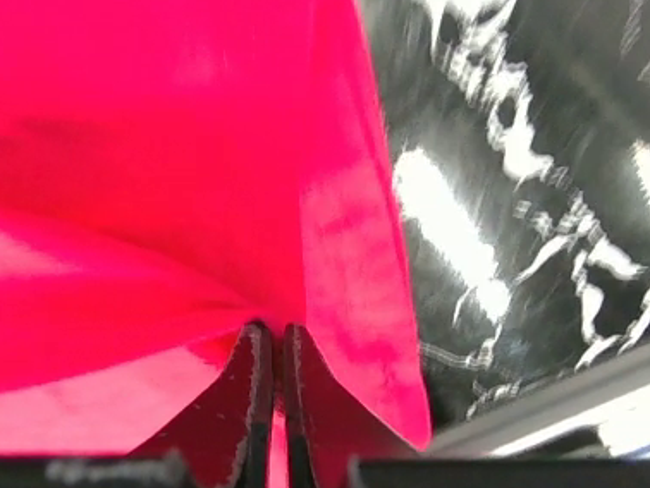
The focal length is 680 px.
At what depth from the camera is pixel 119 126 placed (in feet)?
0.54

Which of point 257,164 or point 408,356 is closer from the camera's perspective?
point 257,164

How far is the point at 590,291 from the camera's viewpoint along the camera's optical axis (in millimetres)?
259

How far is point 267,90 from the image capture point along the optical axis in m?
0.17

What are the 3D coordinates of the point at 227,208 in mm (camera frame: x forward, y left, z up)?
(186, 27, 10)

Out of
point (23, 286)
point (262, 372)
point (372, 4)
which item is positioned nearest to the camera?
point (262, 372)

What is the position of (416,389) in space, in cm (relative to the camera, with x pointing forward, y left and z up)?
(27.0, -3.6, -5.8)

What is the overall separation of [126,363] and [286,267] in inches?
2.49

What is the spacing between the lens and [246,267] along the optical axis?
19.7 centimetres

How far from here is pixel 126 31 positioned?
15.0 cm

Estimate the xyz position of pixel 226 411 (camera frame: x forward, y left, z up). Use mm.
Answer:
(94, 14, -24)

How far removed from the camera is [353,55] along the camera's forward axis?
167mm

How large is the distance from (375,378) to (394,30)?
136mm

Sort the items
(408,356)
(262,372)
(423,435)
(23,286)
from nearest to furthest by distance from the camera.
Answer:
(262,372) < (23,286) < (408,356) < (423,435)

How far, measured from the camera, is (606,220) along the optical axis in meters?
0.23

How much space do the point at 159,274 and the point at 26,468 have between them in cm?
16.1

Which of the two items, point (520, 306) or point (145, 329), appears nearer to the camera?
point (145, 329)

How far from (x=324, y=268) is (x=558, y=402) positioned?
0.16m

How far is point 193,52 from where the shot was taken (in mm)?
156

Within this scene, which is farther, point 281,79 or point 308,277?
point 308,277

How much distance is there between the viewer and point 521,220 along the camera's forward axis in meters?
0.22

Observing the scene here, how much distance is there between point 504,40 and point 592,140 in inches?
1.96

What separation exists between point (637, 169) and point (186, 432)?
0.18 meters
